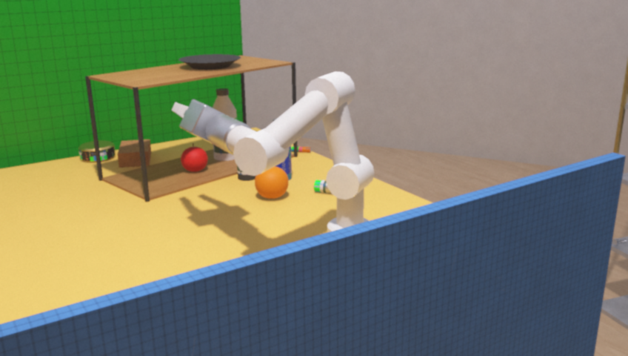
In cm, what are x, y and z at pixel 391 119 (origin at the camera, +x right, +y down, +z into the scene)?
(54.0, -40.5, 428.2)

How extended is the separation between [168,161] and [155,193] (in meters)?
0.226

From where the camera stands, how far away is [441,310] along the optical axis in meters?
0.743

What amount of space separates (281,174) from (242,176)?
0.158 meters

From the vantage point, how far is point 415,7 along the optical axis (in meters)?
3.979

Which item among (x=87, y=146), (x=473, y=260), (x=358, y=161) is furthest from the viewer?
(x=87, y=146)

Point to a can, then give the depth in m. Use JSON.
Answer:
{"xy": [89, 153], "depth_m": 1.502}

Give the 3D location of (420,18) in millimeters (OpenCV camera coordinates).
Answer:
(690, -1036, 3987)

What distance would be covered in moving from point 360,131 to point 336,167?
344.9 cm

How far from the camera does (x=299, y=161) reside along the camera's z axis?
150.3cm

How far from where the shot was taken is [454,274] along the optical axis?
739mm

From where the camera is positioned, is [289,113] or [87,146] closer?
[289,113]

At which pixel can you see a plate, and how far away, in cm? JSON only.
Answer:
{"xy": [209, 58], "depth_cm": 145.7}

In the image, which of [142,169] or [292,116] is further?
[142,169]

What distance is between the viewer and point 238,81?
6.075ft

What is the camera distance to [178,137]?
1794mm

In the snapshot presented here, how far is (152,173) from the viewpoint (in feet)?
4.636

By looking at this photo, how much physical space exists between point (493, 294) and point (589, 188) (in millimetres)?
210

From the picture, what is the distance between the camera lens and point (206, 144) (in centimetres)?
165.3
